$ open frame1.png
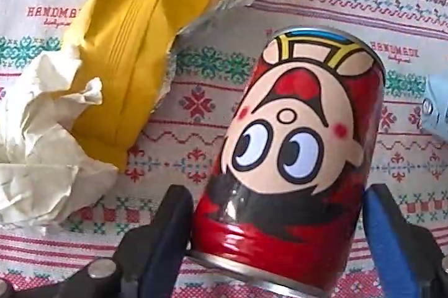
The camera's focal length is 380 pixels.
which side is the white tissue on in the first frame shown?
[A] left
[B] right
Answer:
[A] left
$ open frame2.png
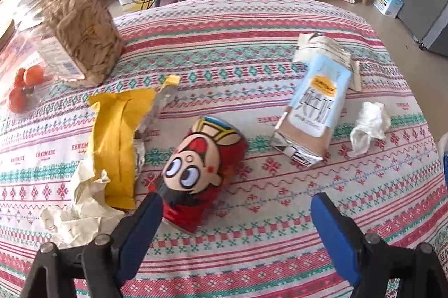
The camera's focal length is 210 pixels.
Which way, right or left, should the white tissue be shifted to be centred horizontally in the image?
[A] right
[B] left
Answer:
[B] left
